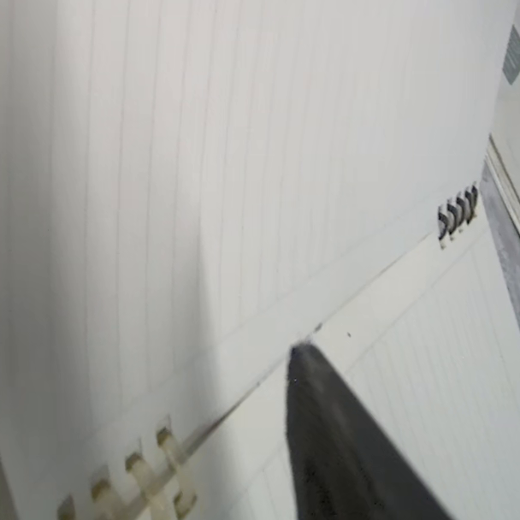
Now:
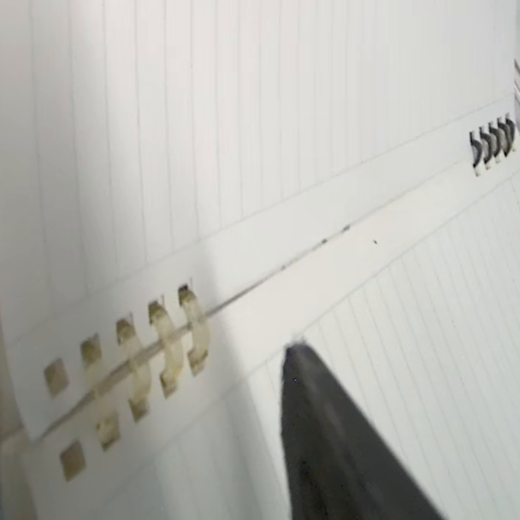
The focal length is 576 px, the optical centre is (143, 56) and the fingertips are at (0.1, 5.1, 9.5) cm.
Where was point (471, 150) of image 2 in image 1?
[438, 223]
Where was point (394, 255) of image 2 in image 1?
[366, 345]
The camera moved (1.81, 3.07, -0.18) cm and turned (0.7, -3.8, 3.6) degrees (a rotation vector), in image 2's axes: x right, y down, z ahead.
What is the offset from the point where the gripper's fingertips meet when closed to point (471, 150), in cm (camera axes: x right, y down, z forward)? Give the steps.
Match in image 1: (438, 223)
Lens distortion: small, but non-square pixels can throw off triangulation
Depth ≈ 24.3 cm
Right of the camera ≈ 13.9 cm
Down from the camera ≈ 3.7 cm
From the fingertips = (right, down, depth) - fingertips = (13.9, 3.7, 24.3) - (0.1, 5.1, 9.5) = (13.8, -1.4, 14.8) cm
If I closed now, would that point be between the fingertips? no
